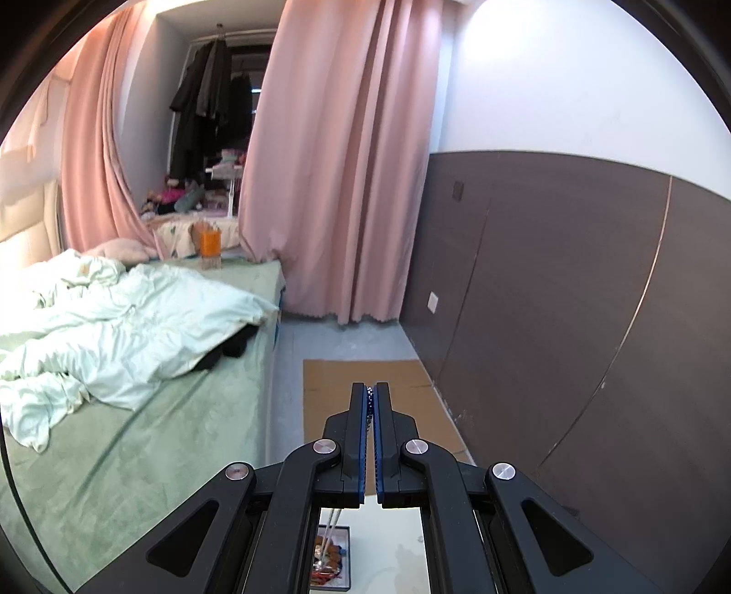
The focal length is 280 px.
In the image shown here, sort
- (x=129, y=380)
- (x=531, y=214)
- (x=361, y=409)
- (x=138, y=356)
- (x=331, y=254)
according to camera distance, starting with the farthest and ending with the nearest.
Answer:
(x=331, y=254)
(x=531, y=214)
(x=138, y=356)
(x=129, y=380)
(x=361, y=409)

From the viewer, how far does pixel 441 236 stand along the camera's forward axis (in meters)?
1.374

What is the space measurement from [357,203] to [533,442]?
134.3 centimetres

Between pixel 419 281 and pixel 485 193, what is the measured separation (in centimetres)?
71.8

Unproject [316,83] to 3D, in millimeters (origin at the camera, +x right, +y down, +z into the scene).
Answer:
(-262, -1198, 1051)

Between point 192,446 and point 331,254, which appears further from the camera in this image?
point 331,254

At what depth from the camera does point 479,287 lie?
3.483ft

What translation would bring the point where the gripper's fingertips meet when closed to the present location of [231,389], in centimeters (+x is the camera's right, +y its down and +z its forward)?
(-34.6, 14.8, 51.1)

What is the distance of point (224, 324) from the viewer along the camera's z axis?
0.744 metres

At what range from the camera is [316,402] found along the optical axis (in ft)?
3.966

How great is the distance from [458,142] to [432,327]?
999 mm

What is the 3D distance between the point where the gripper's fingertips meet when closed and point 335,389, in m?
1.223

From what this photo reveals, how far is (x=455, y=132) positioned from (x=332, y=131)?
2.124ft

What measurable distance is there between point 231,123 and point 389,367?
222.6 cm

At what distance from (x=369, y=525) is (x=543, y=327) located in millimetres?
706

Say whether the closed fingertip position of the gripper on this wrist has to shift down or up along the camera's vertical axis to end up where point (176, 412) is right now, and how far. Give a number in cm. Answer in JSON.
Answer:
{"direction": "down", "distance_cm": 18.8}

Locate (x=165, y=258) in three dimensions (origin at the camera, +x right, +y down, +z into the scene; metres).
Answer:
(-1.218, -0.358, 1.348)

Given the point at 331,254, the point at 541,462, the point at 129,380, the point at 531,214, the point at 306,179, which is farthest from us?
the point at 331,254

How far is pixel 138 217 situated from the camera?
1.178 metres

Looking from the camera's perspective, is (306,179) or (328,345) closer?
(306,179)

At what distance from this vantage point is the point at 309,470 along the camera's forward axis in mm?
63

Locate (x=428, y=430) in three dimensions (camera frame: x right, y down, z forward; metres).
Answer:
(0.264, 0.489, 1.139)

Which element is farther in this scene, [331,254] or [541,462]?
[331,254]

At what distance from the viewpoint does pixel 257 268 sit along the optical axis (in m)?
1.347

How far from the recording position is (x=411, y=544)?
365mm

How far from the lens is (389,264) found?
1.628m

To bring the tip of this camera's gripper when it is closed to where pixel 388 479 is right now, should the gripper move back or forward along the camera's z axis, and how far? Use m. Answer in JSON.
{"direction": "back", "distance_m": 0.064}
